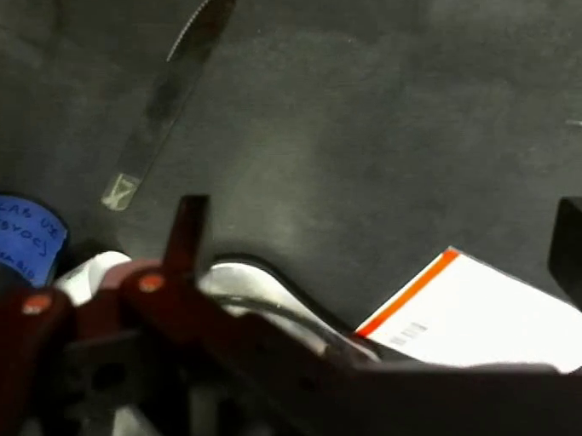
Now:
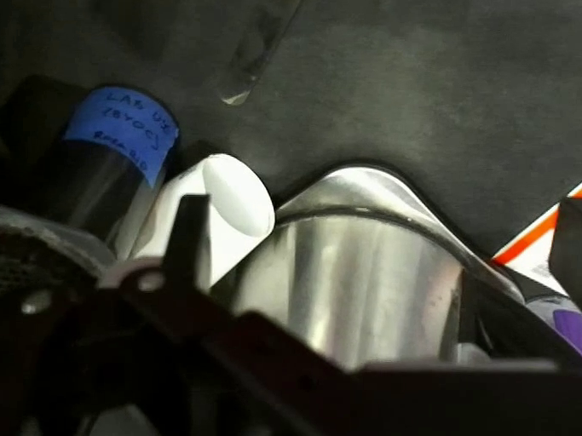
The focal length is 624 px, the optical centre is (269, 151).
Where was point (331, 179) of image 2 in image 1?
[208, 272]
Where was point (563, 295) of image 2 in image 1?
[416, 359]
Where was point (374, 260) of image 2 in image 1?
hidden
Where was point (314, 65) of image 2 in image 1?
[186, 179]
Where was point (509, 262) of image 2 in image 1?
[369, 335]
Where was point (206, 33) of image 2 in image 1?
[87, 152]
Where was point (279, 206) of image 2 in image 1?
hidden
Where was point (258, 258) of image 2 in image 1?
hidden
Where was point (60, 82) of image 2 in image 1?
out of view
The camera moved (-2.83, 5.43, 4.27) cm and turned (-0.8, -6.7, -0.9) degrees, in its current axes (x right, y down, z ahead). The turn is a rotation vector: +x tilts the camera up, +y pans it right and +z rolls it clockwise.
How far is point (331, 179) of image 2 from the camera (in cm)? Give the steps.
Match in image 1: (208, 272)
Lens distortion: small
Corrected for the turn = (208, 272) rotated by (0.8, 6.7, 0.9) degrees = (279, 262)
Shift in y = 262 - 179 = 83 px
Pixels from centre = 262 - 151 = 111 px
Depth = (focal length * move down - pixels from centre * move ahead) / shift = (624 * 5.43 - 111 * 4.27) / 83 = (3388.32 - 473.97) / 83 = 2914.35 / 83 = 35.1 cm
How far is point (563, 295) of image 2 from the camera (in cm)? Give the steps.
Match in image 1: (416, 359)
Lens distortion: small
Corrected for the turn = (416, 359) rotated by (0.8, 6.7, 0.9) degrees = (491, 359)
Shift in x = 491 - 563 = -72 px
Pixels from centre = 491 - 269 = 222 px
Depth = (focal length * move right - pixels from centre * move ahead) / shift = (624 * (-2.83) - 222 * 4.27) / (-72) = (-1765.92 - 947.94) / (-72) = -2713.86 / (-72) = 37.7 cm
